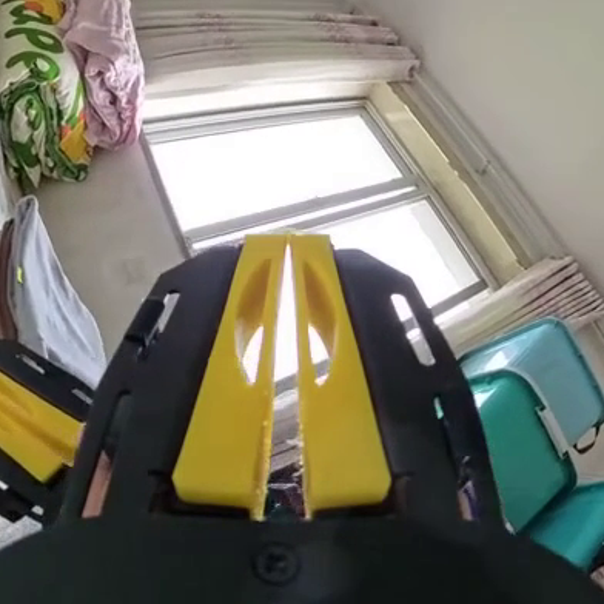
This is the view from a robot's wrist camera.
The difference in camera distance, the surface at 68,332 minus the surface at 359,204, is -203 centimeters.
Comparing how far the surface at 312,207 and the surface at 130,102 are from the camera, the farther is the surface at 312,207.
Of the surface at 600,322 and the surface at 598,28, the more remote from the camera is the surface at 600,322.
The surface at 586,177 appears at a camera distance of 248 centimeters.
